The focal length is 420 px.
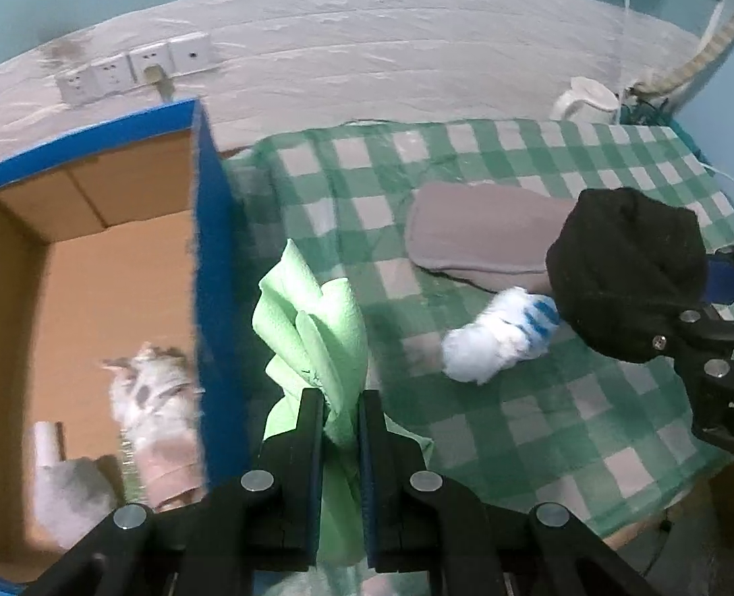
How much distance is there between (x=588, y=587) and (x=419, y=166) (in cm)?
36.7

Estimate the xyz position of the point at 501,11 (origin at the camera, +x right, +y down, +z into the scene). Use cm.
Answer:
(29.0, -58.4, 67.2)

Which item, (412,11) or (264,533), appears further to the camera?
(412,11)

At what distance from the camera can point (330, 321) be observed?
4.65 inches

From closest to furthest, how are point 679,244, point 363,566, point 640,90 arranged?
point 679,244, point 363,566, point 640,90

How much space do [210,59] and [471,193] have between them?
625 millimetres

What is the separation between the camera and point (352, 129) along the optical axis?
0.38 meters

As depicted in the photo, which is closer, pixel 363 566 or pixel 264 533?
pixel 264 533

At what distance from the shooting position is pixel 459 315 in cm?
30.6

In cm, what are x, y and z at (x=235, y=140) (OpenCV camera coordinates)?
(-28.8, -35.2, 84.3)

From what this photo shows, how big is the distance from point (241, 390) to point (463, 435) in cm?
14.6

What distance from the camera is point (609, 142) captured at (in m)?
0.42

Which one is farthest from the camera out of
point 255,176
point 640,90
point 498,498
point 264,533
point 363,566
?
point 640,90

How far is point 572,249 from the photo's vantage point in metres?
0.14

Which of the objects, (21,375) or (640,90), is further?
(640,90)

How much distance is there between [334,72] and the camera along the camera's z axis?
2.460 ft

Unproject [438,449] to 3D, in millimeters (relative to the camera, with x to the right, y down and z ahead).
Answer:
(47, 96, 249)

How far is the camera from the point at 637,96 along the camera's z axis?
0.88 metres

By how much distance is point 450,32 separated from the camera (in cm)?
70.7

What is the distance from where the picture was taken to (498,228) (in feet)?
1.04

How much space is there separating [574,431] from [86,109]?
0.96 metres

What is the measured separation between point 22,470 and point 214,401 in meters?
0.22

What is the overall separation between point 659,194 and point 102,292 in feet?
1.98
